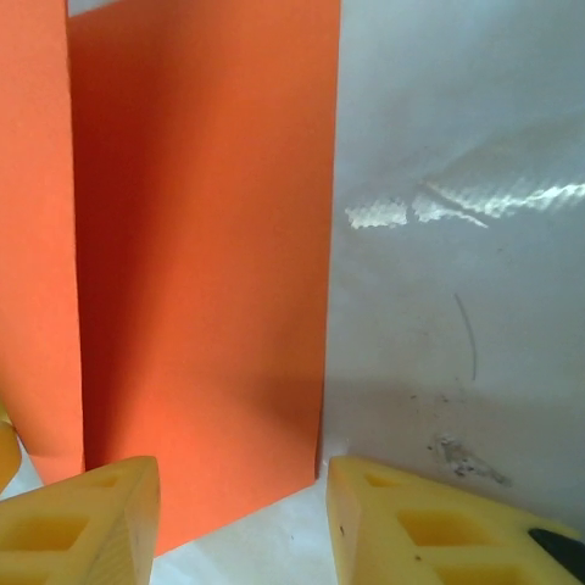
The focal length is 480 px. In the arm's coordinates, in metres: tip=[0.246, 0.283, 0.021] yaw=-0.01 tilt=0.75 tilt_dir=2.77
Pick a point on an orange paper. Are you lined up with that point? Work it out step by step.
Orange paper: at (205, 98)
Spot straight below the gripper: (284, 452)
Offset right in the image ~ -0.019 m
Offset up in the image ~ 0.074 m
Image right, in the arm's axes = (cos(yaw), sin(yaw)) = (cos(-0.01), sin(-0.01)) = (1.000, -0.010)
Image up, in the arm's axes = (-sin(yaw), cos(yaw)) = (0.010, 1.000)
Move = offset right * image right + offset up * image up = -0.019 * (1.000, -0.010) + 0.074 * (0.010, 1.000) = (-0.018, 0.074) m
Target = tip + move = (0.246, 0.283) + (-0.018, 0.074) = (0.228, 0.357) m
Distance to move = sqrt((-0.018)**2 + 0.074**2) = 0.076 m
Lined up (within 0.02 m)? 0.076 >= 0.02, so no
